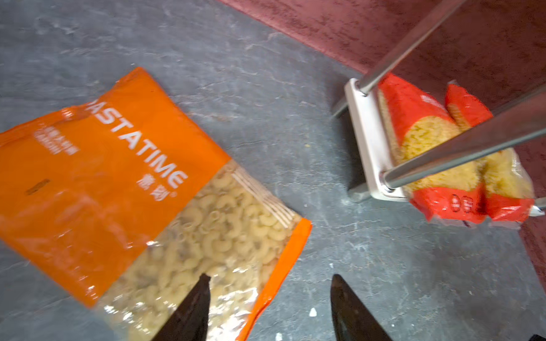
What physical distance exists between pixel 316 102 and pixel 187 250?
326 millimetres

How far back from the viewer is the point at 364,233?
1.071 feet

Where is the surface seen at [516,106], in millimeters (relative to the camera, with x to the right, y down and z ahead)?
(209, -51, 182)

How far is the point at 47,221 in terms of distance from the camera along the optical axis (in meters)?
0.158

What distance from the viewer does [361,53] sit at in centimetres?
50.8

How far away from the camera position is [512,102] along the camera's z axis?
1.998ft

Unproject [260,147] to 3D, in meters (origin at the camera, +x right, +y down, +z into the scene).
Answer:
(-0.019, -0.032, 0.308)

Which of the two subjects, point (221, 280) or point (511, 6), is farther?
point (511, 6)

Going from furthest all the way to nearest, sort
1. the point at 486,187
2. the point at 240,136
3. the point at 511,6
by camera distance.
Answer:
1. the point at 511,6
2. the point at 486,187
3. the point at 240,136

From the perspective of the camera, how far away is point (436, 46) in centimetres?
48.2

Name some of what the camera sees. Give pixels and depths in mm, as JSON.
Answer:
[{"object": "shelf", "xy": [366, 134], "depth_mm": 315}]

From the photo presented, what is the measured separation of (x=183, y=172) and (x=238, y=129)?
4.82 inches

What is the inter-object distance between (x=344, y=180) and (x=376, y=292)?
0.155 meters

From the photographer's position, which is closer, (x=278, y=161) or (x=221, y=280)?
(x=221, y=280)

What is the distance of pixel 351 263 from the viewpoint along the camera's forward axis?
0.973 feet

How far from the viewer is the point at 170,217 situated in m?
0.189

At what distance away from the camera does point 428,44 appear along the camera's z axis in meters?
0.480

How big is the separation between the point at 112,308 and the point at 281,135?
0.266 m
